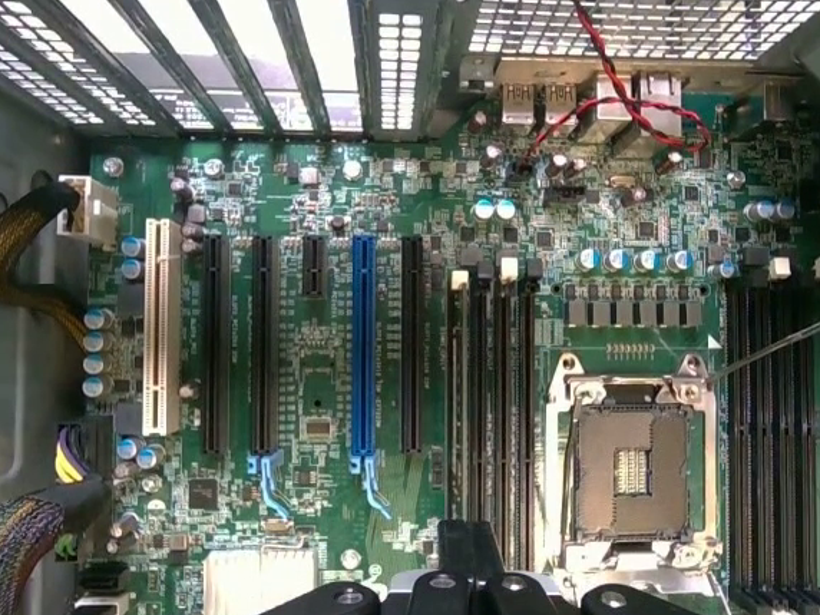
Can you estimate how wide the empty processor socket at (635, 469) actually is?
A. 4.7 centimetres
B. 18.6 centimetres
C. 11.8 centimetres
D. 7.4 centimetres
A. 4.7 centimetres

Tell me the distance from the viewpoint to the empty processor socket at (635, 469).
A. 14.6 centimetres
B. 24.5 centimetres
B. 24.5 centimetres

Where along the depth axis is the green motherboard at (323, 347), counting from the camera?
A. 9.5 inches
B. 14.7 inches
A. 9.5 inches

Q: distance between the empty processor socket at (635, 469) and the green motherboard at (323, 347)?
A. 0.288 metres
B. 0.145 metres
B. 0.145 metres

